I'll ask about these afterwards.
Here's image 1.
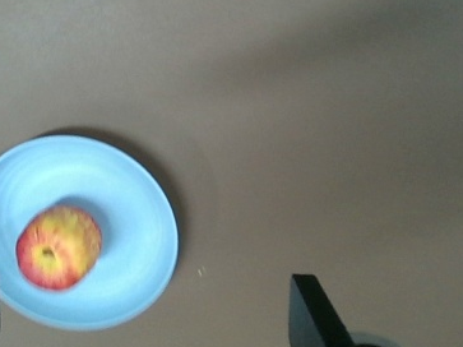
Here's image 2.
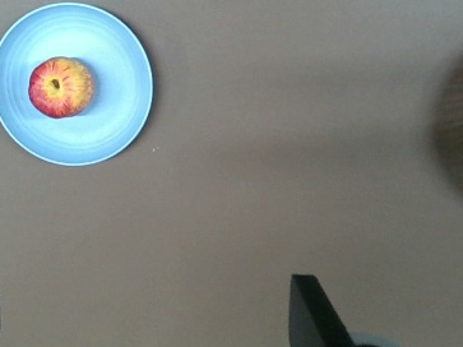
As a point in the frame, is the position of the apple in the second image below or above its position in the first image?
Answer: above
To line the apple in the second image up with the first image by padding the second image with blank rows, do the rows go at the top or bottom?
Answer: top
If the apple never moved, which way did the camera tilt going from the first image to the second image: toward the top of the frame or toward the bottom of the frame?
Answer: toward the bottom of the frame
